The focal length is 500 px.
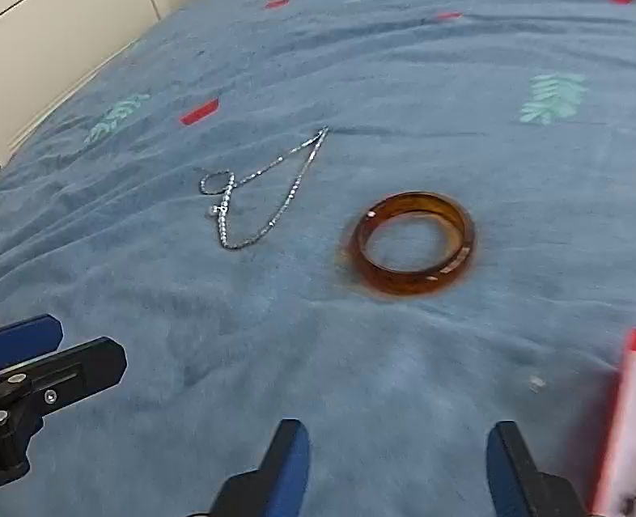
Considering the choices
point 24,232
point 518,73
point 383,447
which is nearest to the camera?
point 383,447

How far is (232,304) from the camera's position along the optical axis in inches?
12.21

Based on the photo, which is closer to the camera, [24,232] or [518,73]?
[518,73]

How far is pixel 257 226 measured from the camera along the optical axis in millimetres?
354

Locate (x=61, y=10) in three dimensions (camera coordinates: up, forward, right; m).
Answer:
(0.678, 1.112, -0.722)

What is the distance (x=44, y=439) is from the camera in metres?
0.29

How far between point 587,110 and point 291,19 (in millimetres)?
476

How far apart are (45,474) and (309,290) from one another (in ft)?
0.71

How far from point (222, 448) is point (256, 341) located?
0.216 feet

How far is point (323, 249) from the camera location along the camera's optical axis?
1.044 ft

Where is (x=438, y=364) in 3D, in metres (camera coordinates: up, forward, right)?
(-0.053, 0.239, 0.060)

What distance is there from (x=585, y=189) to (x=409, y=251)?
128mm

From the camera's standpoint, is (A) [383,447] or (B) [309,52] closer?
(A) [383,447]

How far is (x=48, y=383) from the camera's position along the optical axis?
152 mm

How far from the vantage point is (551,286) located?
0.823 ft

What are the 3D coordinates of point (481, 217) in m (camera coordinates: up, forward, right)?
(0.027, 0.301, 0.101)

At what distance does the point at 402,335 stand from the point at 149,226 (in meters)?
0.24

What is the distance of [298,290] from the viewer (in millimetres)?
300

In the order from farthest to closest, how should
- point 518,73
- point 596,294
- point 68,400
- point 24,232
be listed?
point 24,232, point 518,73, point 596,294, point 68,400

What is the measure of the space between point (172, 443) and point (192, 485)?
3.0 centimetres

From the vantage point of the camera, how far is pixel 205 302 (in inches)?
12.58

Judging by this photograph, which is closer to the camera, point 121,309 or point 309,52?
point 121,309

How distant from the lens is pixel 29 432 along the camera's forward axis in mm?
133
